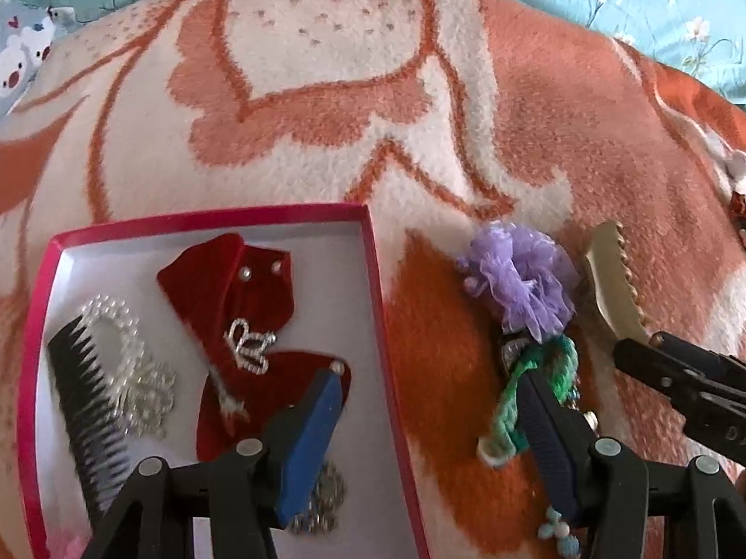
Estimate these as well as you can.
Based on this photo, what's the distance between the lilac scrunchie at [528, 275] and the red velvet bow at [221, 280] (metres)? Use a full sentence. The estimated distance from the red velvet bow at [221, 280] to the lilac scrunchie at [528, 275] is 0.16 m.
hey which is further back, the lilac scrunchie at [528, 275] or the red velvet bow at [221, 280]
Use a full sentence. Of the lilac scrunchie at [528, 275] and the red velvet bow at [221, 280], the camera is farther from the lilac scrunchie.
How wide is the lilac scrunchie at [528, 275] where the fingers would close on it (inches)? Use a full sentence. The breadth of the lilac scrunchie at [528, 275] is about 3 in.
